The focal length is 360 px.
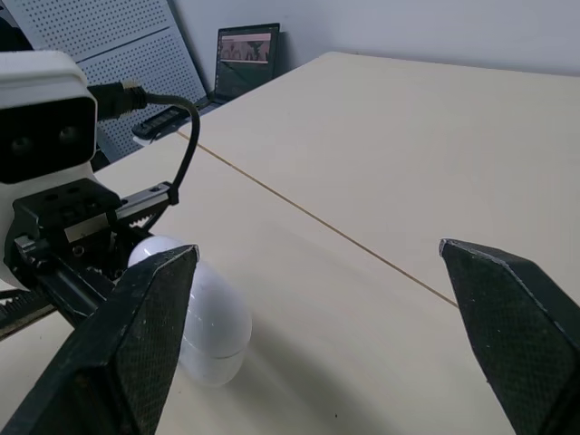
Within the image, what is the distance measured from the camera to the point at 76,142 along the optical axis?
15.3 centimetres

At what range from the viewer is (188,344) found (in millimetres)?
104

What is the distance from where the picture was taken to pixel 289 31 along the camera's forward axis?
896 mm

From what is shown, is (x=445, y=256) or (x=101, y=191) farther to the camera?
(x=101, y=191)

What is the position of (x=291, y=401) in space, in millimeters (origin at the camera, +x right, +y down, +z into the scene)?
(0, 121, 229)

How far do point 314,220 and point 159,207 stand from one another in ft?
0.643

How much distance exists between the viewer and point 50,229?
5.77 inches

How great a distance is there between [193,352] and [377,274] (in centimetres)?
21.0

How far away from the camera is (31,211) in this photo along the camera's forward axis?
5.87 inches

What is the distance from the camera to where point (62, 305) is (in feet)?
0.435

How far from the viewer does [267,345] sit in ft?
0.869

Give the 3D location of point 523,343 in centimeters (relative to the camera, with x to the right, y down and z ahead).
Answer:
(4.5, 2.5, 6.8)

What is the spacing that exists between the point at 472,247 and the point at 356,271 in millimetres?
211

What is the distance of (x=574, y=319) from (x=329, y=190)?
33.9cm

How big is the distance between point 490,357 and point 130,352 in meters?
0.076

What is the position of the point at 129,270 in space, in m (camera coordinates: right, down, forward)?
(-0.036, 0.012, 0.078)

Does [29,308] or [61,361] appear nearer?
[61,361]

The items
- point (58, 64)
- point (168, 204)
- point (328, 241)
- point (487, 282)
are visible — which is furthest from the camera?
point (328, 241)

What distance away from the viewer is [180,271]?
91mm

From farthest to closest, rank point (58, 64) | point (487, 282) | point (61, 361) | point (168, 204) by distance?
point (168, 204) → point (58, 64) → point (487, 282) → point (61, 361)

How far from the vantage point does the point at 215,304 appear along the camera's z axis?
10.5 cm
